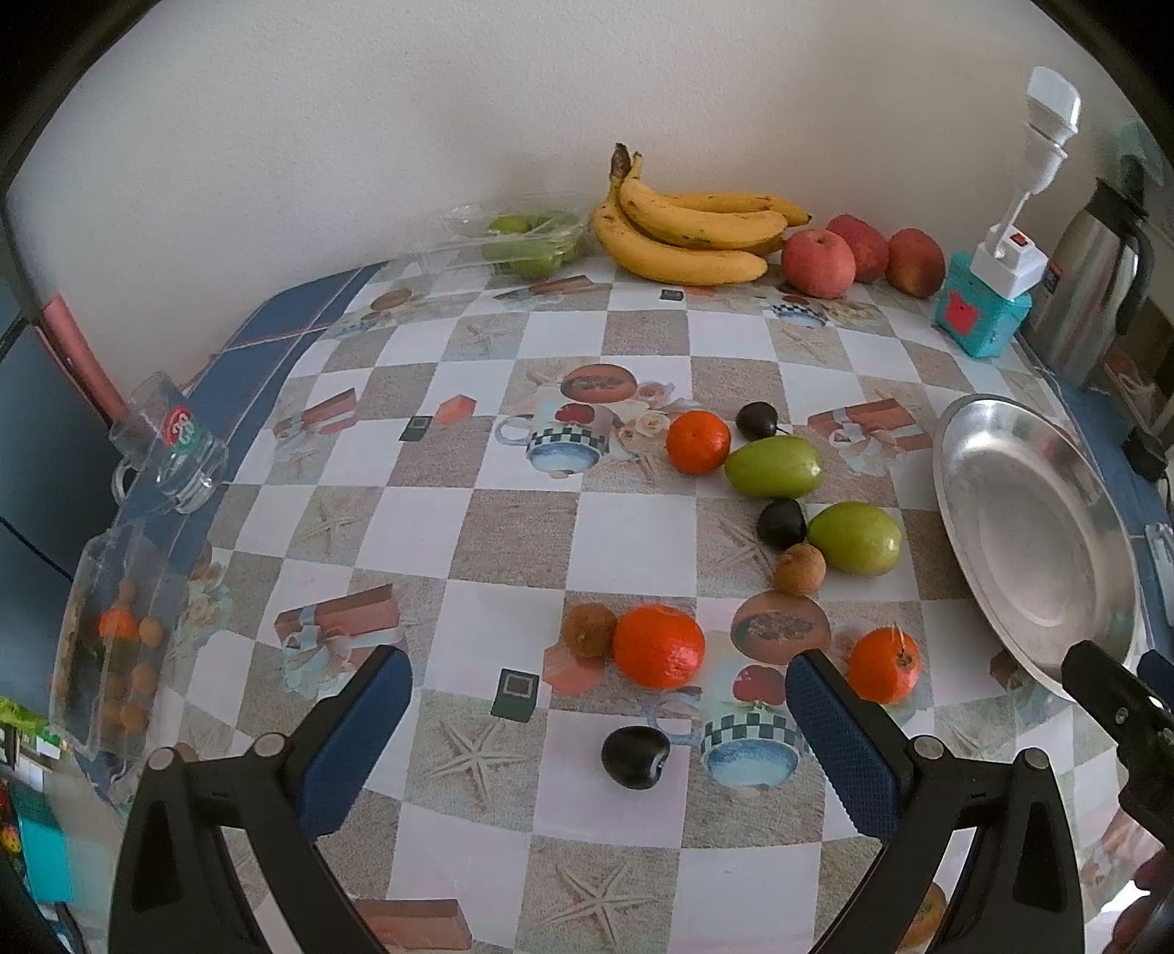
> Imagine the robot picked up the bagged fruit tray at 523,236 and placed it at the orange fruit at 658,643. Would it have moved the object closer to the camera or farther from the camera?
closer
> Does the orange fruit at 658,643 need to move down or up in the image so that it reaches the bagged fruit tray at 523,236?
up
> Tell me whether the green fruit at 858,538 needs to go down or up in the image to reach the bagged fruit tray at 523,236.
up
> Using the bagged fruit tray at 523,236 as the baseline, is the green fruit at 858,538 farther from the camera or closer to it?
closer
> left or right: which way does the green fruit at 858,538 go to reach the bagged fruit tray at 523,236?
left
> is the orange fruit at 658,643 more than 5.8 cm across
Yes or no?
No
> Which horizontal direction in the frame leads the orange fruit at 658,643 to the green fruit at 858,538?
right
